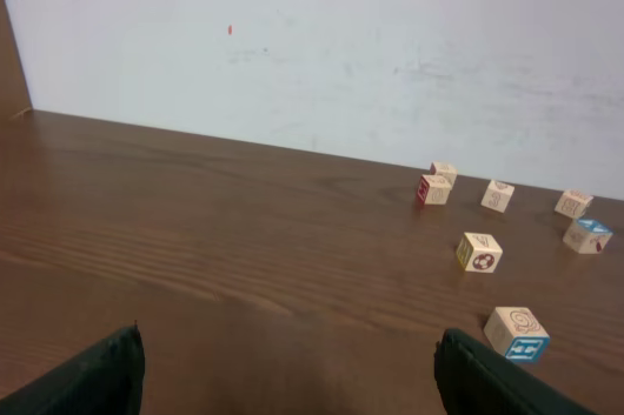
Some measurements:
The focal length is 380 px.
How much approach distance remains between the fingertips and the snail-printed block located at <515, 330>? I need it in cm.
About 14.8 centimeters
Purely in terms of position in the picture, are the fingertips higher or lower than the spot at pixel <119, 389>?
Higher
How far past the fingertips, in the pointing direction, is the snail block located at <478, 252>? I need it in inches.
About 9.9 inches
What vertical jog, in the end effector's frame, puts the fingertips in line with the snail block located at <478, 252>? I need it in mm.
130 millimeters down
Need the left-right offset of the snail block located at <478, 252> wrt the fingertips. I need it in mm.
186 millimeters to the right
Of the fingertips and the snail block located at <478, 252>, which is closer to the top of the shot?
The snail block located at <478, 252>
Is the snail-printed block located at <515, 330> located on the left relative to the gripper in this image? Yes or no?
No
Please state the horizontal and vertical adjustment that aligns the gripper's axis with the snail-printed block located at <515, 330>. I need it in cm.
17.0 centimeters to the right, then 13.5 centimeters down
